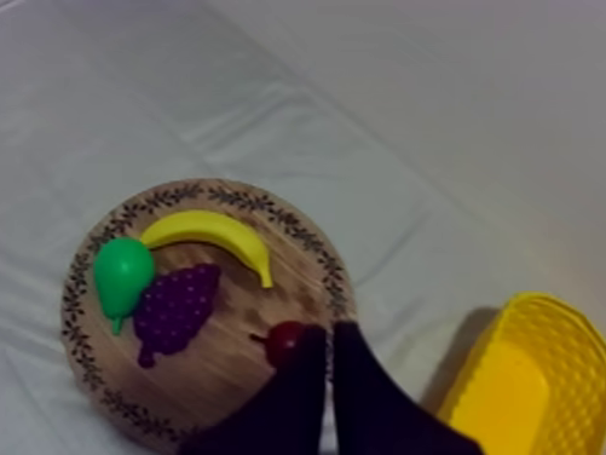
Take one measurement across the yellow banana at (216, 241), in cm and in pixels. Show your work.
True size ≈ 12.4 cm
Endpoints: (157, 221), (268, 259)
Apparent size = sqrt((268 - 157)^2 + (259 - 221)^2) = 117 px
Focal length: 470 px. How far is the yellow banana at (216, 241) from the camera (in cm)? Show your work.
Distance = focal length * true size / apparent size = 470 * 12.4 / 117 = 49.8 cm
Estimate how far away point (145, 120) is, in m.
0.550
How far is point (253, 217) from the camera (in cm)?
51.9
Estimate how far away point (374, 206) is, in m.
0.581
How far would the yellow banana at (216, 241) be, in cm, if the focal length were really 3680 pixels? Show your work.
Distance = focal length * true size / apparent size = 3680 * 12.4 / 117 = 390.0 cm
